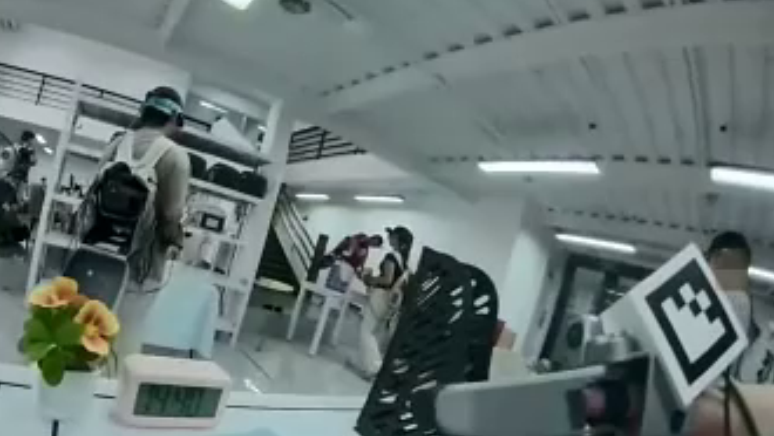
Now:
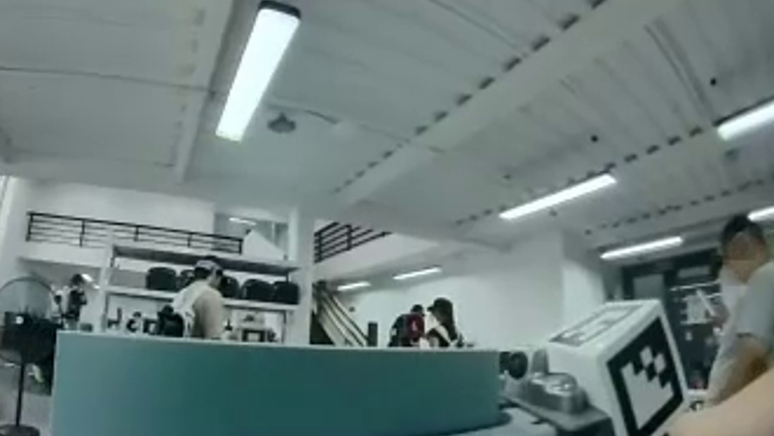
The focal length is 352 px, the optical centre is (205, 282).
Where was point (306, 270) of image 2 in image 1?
[277, 166]
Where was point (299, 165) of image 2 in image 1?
[297, 55]
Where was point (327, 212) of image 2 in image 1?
[309, 114]
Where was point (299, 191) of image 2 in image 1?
[289, 82]
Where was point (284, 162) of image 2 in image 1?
[283, 49]
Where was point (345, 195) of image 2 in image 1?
[333, 101]
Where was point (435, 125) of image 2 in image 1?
[446, 55]
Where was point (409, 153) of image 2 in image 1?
[411, 75]
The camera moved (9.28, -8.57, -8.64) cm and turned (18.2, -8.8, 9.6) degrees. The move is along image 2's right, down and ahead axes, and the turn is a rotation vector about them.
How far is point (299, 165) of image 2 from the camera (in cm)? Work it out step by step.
Match in image 1: (297, 55)
Lens distortion: too large to triangulate
Estimated depth ≈ 348.5 cm
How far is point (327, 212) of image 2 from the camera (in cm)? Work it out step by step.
Match in image 1: (309, 114)
Lens distortion: too large to triangulate
Estimated depth ≈ 399.3 cm
